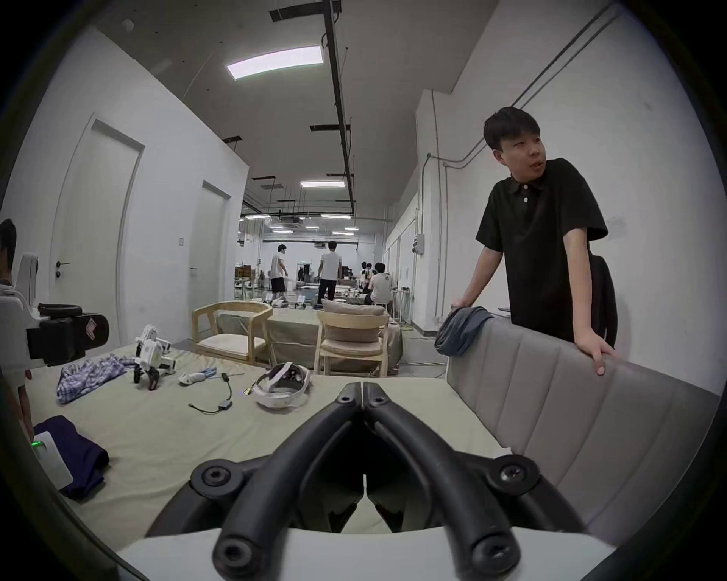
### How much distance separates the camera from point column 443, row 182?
Approximately 353 centimeters

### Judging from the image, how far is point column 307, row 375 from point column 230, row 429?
Approximately 41 centimeters

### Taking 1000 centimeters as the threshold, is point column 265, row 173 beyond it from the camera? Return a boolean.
False

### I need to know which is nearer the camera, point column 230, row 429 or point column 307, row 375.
Point column 230, row 429

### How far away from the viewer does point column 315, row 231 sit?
Approximately 753 centimeters

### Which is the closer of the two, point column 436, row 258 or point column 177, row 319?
Point column 177, row 319

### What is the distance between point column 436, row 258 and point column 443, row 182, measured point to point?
Approximately 148 centimeters

